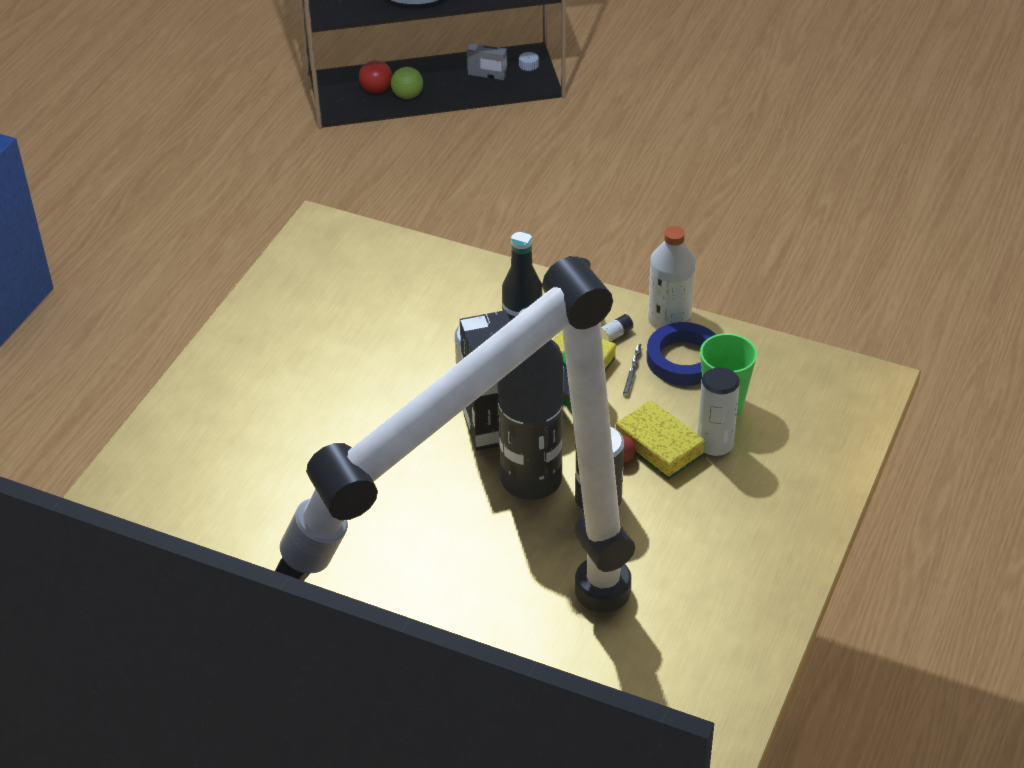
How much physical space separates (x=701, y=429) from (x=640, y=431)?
0.286ft

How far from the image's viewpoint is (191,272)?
392.5cm

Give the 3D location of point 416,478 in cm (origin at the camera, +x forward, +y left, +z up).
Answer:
(266.8, 13.6, -13.5)

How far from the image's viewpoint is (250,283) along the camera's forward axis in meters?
2.973

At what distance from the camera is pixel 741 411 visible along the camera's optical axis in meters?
2.750

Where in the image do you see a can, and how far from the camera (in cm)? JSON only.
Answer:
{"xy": [718, 410], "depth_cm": 262.0}

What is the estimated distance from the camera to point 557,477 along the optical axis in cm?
263.2

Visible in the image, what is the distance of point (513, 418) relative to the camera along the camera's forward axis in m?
2.531

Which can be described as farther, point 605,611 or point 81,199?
point 81,199

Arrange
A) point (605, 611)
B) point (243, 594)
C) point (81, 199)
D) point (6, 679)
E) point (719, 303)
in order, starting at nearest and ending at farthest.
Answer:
point (243, 594)
point (6, 679)
point (605, 611)
point (719, 303)
point (81, 199)

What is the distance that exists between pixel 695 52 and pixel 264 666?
274.9 centimetres

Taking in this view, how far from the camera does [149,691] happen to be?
7.211 feet

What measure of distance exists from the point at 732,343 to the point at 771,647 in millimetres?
489

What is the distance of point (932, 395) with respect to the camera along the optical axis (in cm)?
363.3

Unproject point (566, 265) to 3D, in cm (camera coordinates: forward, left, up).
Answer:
(210.1, -6.1, 13.3)

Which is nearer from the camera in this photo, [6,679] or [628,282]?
[6,679]

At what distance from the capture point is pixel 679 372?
2780 millimetres

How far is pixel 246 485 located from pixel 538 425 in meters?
0.443
